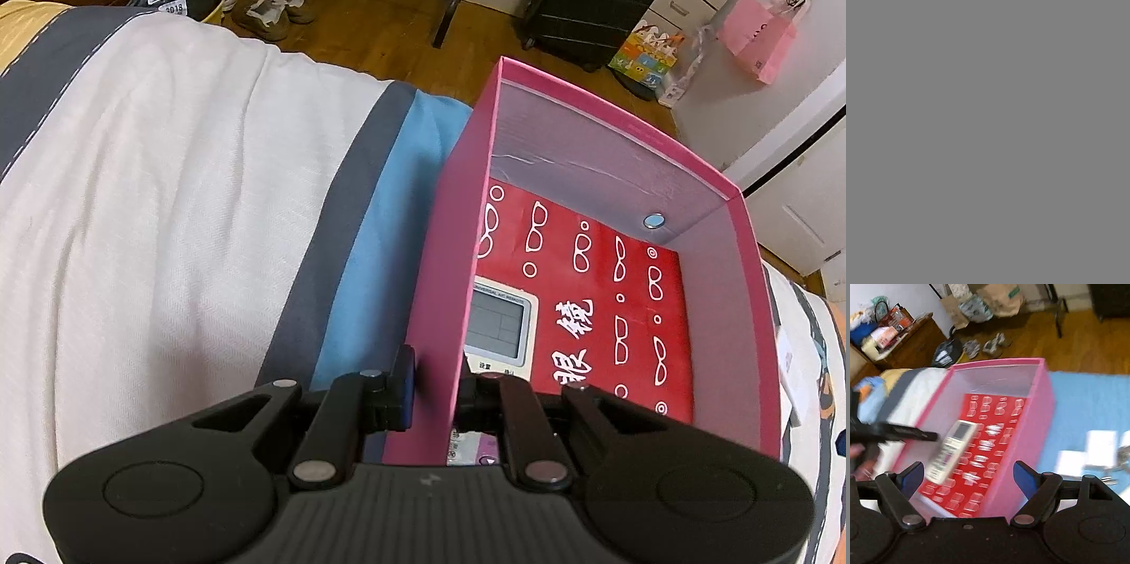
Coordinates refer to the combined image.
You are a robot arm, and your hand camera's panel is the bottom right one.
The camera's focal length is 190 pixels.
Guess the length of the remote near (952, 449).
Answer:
14.6cm
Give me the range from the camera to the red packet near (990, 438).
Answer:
35.4cm
